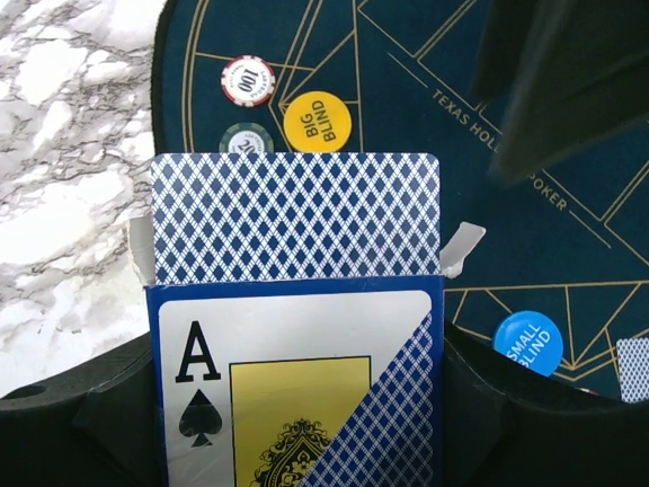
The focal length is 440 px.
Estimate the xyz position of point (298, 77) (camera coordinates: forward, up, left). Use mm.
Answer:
(340, 127, 20)

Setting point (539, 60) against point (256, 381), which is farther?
point (539, 60)

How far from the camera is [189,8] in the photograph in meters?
0.346

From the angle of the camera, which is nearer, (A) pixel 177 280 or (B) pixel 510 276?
(A) pixel 177 280

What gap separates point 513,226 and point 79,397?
0.316m

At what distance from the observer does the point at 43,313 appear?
12.42 inches

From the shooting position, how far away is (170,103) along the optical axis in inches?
13.15

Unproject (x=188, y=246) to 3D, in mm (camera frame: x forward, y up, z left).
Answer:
(94, -1, 29)

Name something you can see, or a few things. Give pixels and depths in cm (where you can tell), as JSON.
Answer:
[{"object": "dark green chip", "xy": [246, 144]}, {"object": "round mat", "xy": [338, 126], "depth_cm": 33.1}, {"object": "mid-blue disc", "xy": [529, 344], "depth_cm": 30.9}, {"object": "card pack", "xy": [294, 218], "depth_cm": 9.6}, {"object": "bright yellow disc", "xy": [312, 121], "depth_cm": 33.1}, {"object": "white chip", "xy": [246, 80], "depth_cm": 33.6}]

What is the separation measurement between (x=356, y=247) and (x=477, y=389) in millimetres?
37

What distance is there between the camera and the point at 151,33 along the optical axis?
1.135 feet

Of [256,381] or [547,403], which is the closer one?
[547,403]

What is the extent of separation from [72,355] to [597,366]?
37.8 cm

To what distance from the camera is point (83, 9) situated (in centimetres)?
34.9

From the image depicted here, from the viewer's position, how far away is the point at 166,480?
0.097 meters

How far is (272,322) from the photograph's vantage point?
9.4 centimetres

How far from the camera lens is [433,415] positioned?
0.319 feet

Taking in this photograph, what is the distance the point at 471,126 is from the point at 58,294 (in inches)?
13.00
